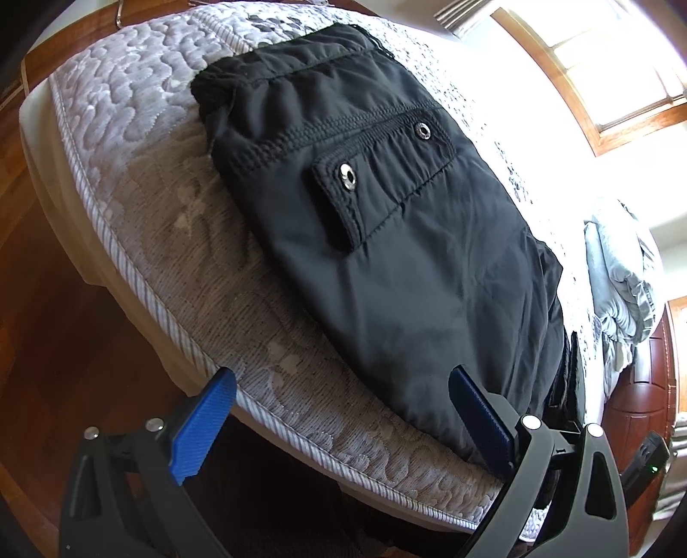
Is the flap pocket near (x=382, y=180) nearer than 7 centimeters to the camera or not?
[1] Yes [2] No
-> [2] No
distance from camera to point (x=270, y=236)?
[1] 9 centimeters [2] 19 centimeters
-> [1] 9 centimeters
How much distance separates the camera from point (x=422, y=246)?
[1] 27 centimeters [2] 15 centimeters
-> [2] 15 centimeters
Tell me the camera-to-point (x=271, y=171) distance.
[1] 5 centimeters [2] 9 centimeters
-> [2] 9 centimeters
